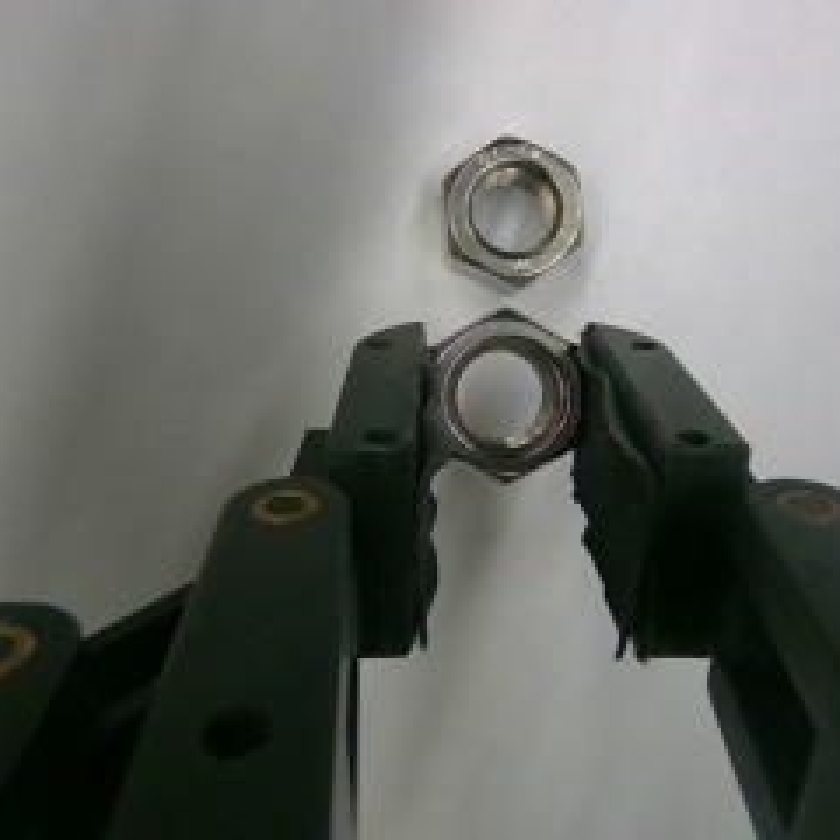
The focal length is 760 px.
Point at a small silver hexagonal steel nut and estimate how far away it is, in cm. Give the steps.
Location: (512, 162)
Opposite edges: (514, 138), (514, 285)
Size in the image = 285 - 138 = 147 px
Physical size ≈ 2.3 cm
Depth = focal length * physical size / size in the image = 760 * 2.3 / 147 = 11.9 cm
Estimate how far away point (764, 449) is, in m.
0.130
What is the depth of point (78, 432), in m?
0.122
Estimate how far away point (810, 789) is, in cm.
6.0
